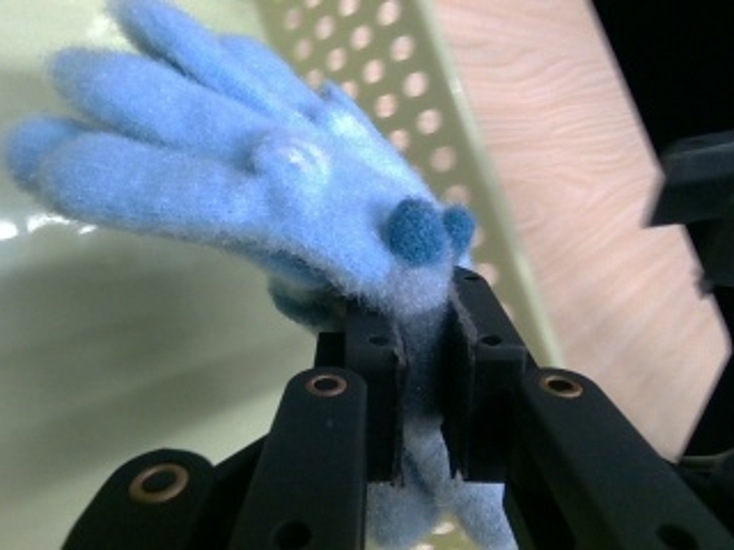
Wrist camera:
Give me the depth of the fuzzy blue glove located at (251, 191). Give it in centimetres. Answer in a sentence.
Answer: From where the picture was taken, the fuzzy blue glove located at (251, 191) is about 7.2 cm away.
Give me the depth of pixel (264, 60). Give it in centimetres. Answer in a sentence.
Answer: From where the picture was taken, pixel (264, 60) is about 8.8 cm away.
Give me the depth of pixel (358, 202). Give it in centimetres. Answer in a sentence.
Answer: From where the picture was taken, pixel (358, 202) is about 8.5 cm away.
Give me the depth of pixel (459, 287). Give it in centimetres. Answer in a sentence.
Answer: From where the picture was taken, pixel (459, 287) is about 9.5 cm away.
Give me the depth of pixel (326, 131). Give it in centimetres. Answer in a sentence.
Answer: From where the picture was taken, pixel (326, 131) is about 8.9 cm away.
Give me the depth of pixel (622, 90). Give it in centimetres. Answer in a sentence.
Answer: From where the picture was taken, pixel (622, 90) is about 58.2 cm away.
